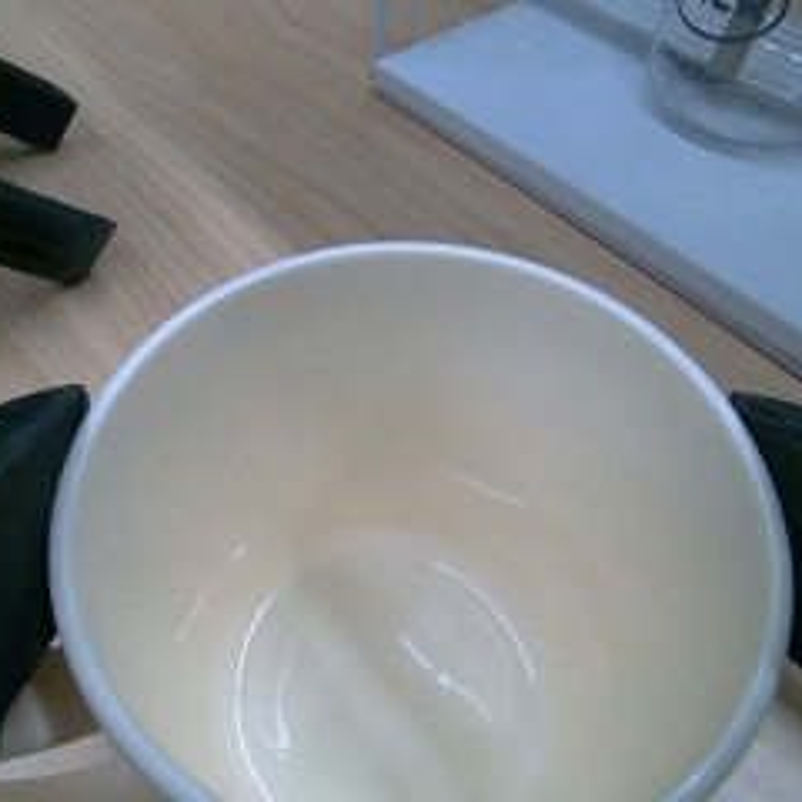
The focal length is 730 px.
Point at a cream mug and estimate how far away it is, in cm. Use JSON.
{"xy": [419, 576], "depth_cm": 13.1}
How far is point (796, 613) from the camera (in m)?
0.080
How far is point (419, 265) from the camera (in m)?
0.101
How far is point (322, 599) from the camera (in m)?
0.129
